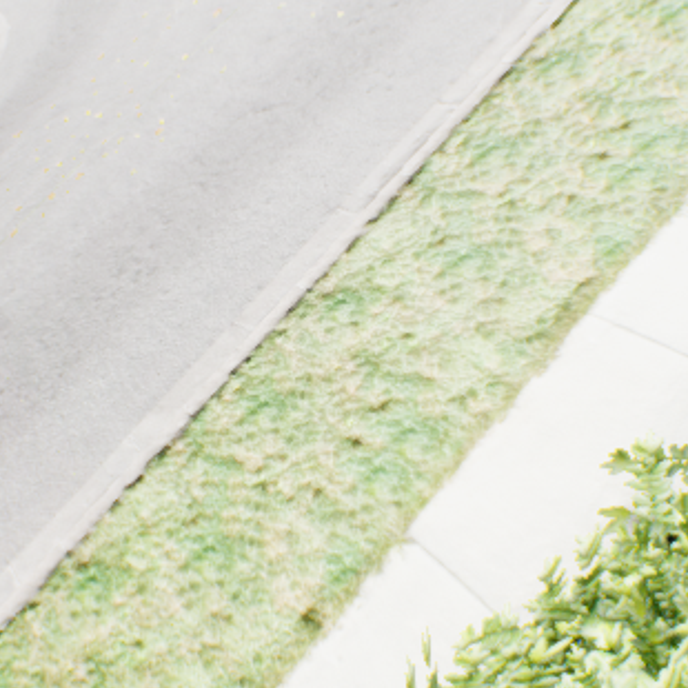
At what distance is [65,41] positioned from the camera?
10954 millimetres

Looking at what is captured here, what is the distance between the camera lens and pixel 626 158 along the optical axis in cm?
505

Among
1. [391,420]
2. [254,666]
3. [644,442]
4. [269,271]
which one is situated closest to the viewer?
[644,442]

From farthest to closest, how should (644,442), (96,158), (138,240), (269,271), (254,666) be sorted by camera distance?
1. (96,158)
2. (138,240)
3. (269,271)
4. (254,666)
5. (644,442)

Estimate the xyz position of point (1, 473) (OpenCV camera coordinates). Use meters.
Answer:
(-3.04, 1.14, 6.09)

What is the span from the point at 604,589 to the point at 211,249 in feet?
15.3

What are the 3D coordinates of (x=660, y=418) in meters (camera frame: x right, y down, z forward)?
(1.70, 0.39, 4.02)

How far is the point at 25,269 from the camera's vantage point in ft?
25.3

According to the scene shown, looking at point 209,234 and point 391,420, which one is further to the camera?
point 209,234

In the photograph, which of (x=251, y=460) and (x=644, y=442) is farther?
(x=251, y=460)

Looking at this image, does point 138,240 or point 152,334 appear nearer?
point 152,334

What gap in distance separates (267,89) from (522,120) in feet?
10.4

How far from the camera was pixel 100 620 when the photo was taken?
4.73m

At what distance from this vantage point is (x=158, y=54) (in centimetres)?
925

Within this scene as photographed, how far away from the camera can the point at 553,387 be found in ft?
14.3

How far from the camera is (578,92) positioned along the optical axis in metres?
5.58

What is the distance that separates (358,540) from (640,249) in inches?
99.6

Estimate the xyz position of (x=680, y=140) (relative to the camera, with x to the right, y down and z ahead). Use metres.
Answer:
(2.25, -1.38, 4.95)

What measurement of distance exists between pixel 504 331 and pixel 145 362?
3124 mm

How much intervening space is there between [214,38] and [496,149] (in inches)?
193

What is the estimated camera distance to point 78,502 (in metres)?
5.54

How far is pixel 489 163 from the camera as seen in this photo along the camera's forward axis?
18.2 ft

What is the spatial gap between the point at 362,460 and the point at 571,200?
231 cm
